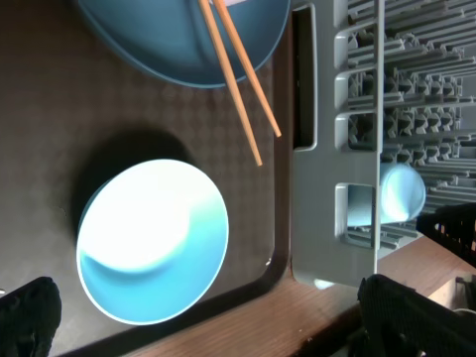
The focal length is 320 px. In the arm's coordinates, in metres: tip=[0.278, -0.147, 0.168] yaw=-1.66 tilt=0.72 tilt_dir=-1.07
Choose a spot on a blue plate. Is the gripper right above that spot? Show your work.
Blue plate: pixel (153, 30)
Spot straight below the gripper: (83, 219)
Gap right in the picture ≈ 0.069 m
Gap up in the picture ≈ 0.141 m
Picture right, in the arm's axes = (cos(yaw), sin(yaw)) = (cos(-1.66), sin(-1.66)) = (-0.089, -0.996)
Picture up, in the arm's axes = (-sin(yaw), cos(yaw)) = (0.996, -0.089)
Move = gap right × picture right + gap up × picture up = 0.069 × (-0.089, -0.996) + 0.141 × (0.996, -0.089) = (0.134, -0.081) m
Target = tip + move = (0.278, -0.147) + (0.134, -0.081) = (0.412, -0.228) m
Distance to move = √(0.134² + (-0.081)²) = 0.157 m
Lined up (within 0.02 m)? 0.157 ≥ 0.02, so no
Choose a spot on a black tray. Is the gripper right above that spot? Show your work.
Black tray: pixel (39, 100)
Spot straight below the gripper: (83, 219)
Gap right in the picture ≈ -0.015 m
Gap up in the picture ≈ 0.076 m
Picture right, in the arm's axes = (cos(yaw), sin(yaw)) = (cos(-1.66), sin(-1.66)) = (-0.089, -0.996)
Picture up, in the arm's axes = (-sin(yaw), cos(yaw)) = (0.996, -0.089)
Move = gap right × picture right + gap up × picture up = -0.015 × (-0.089, -0.996) + 0.076 × (0.996, -0.089) = (0.077, 0.008) m
Target = tip + move = (0.278, -0.147) + (0.077, 0.008) = (0.355, -0.139) m
Distance to move = √(0.077² + 0.008²) = 0.077 m
Lined up (within 0.02 m)? 0.077 ≥ 0.02, so no
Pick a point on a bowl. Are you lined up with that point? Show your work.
Bowl: pixel (153, 222)
Spot straight below the gripper: (83, 219)
Gap right in the picture ≈ 0.069 m
Gap up in the picture ≈ -0.018 m
Picture right, in the arm's axes = (cos(yaw), sin(yaw)) = (cos(-1.66), sin(-1.66)) = (-0.089, -0.996)
Picture up, in the arm's axes = (-sin(yaw), cos(yaw)) = (0.996, -0.089)
Move = gap right × picture right + gap up × picture up = 0.069 × (-0.089, -0.996) + (-0.018) × (0.996, -0.089) = (-0.024, -0.067) m
Target = tip + move = (0.278, -0.147) + (-0.024, -0.067) = (0.254, -0.214) m
Distance to move = √((-0.024)² + (-0.067)²) = 0.071 m
Lined up (within 0.02 m)? 0.071 ≥ 0.02, so no
